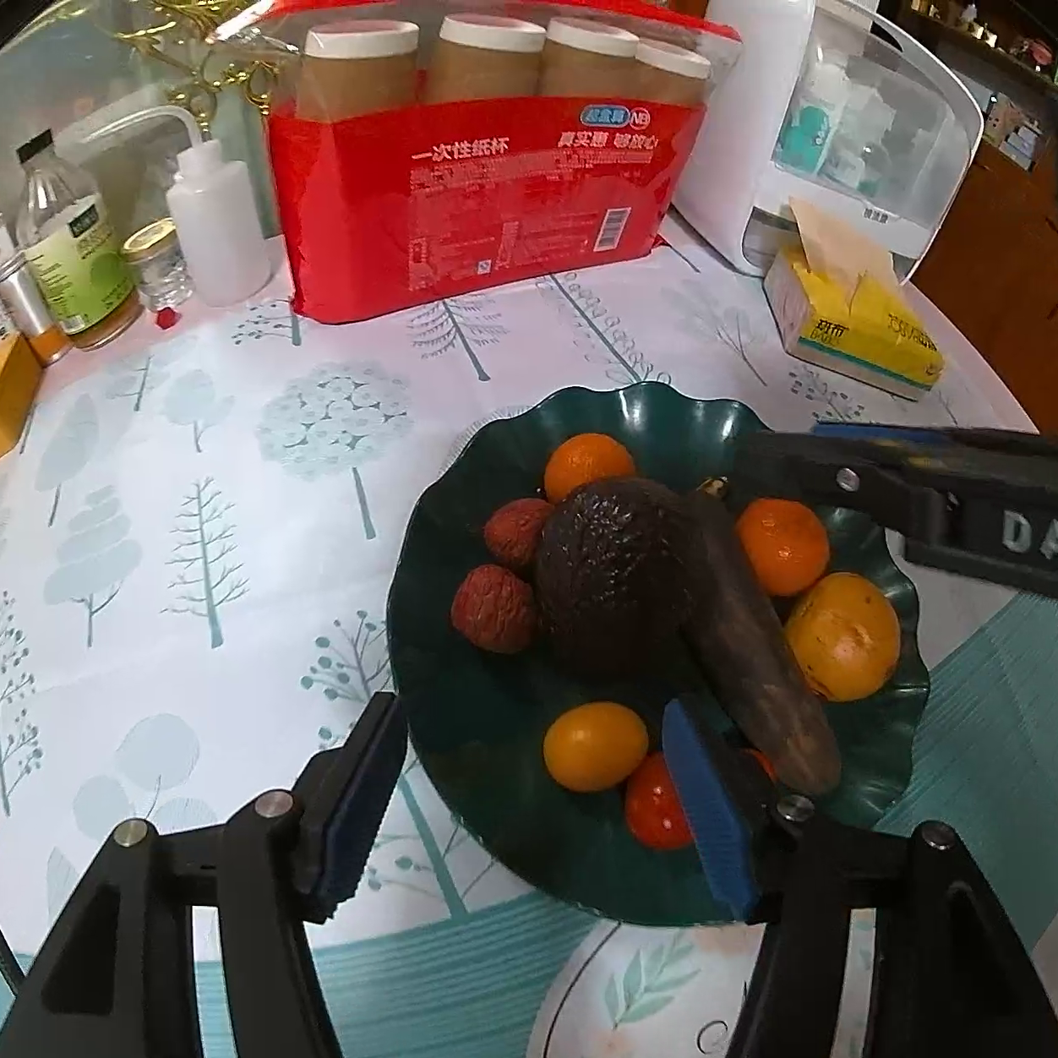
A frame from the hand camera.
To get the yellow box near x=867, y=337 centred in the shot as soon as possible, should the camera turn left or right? Right
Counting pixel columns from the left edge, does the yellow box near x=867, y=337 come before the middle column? No
